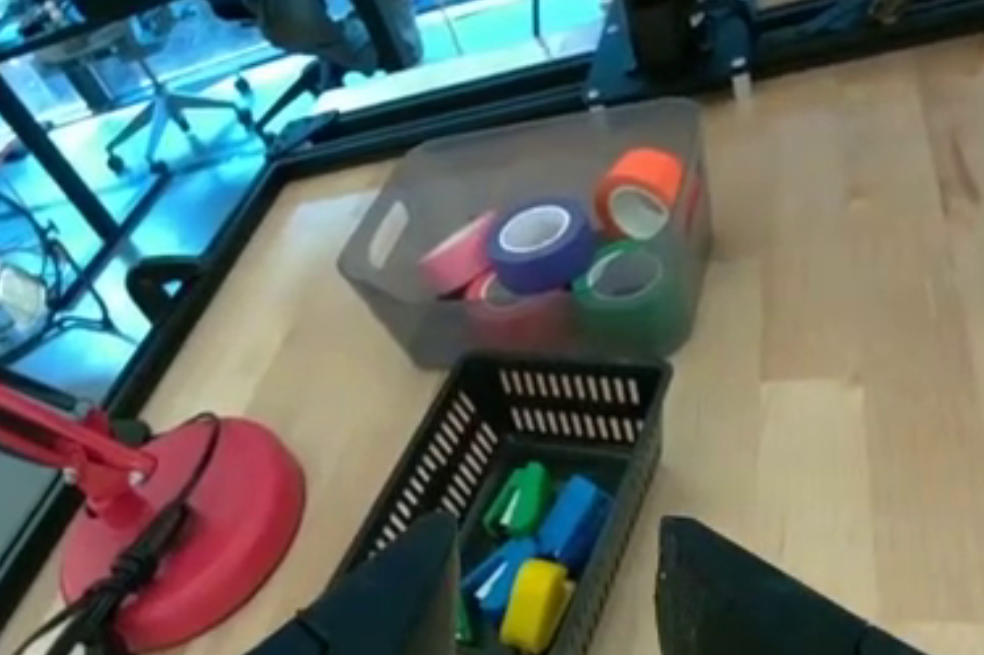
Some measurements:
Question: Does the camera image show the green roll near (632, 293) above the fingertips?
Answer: Yes

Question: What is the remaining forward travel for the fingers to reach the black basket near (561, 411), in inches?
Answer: 12.0 inches

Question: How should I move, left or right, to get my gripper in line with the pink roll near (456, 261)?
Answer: Left

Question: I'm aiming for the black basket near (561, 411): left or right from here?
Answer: Right

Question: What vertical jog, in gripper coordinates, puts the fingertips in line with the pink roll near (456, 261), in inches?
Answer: 1.7 inches down

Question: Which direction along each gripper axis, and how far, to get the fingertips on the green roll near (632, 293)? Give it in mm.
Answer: 76 millimetres right / 48 millimetres down / 364 millimetres forward

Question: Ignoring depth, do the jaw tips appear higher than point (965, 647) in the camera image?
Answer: Yes

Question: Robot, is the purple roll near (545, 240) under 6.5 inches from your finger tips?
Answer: No

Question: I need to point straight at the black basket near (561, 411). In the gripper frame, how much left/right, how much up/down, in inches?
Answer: 1.3 inches right / 3.7 inches down

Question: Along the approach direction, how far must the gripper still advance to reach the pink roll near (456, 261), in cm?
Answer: 42.8 centimetres

